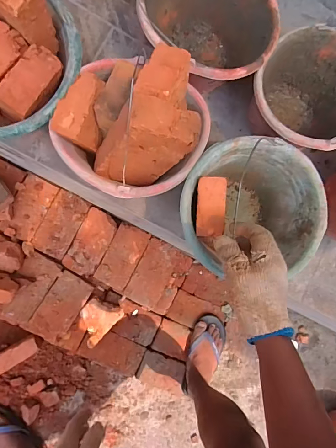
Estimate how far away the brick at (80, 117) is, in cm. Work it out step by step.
Edge pixels: (88, 73), (88, 152)
Actual size ≈ 12.7 cm
Size in the image = 152 − 73 = 79 px
Focal length ≈ 330 px
Distance = focal length × actual size / size in the image = 330 × 12.7 / 79 = 53.1 cm
